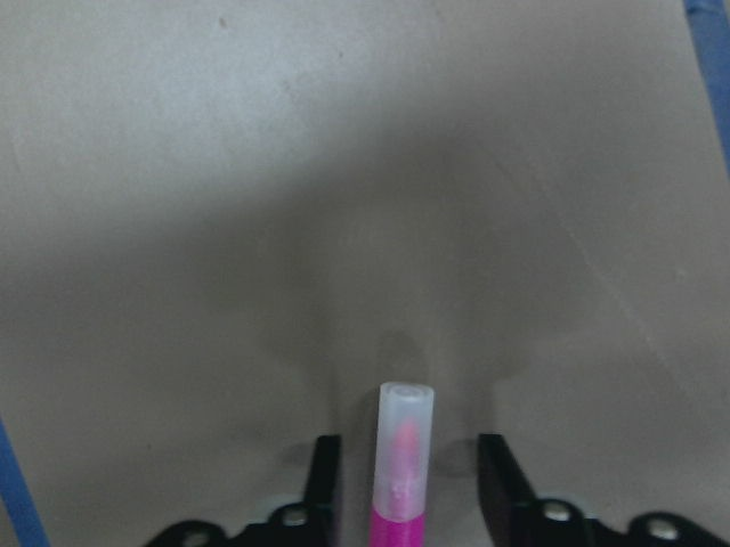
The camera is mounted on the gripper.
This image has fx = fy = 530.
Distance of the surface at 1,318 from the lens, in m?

I'd say 0.168 meters.

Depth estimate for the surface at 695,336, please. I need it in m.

Depth: 0.153 meters.

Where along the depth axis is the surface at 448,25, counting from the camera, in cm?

About 15.1 centimeters.

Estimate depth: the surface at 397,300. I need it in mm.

Maybe 158 millimeters.

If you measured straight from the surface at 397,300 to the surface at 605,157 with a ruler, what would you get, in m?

The distance is about 0.072 meters.

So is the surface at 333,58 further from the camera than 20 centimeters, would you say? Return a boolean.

False

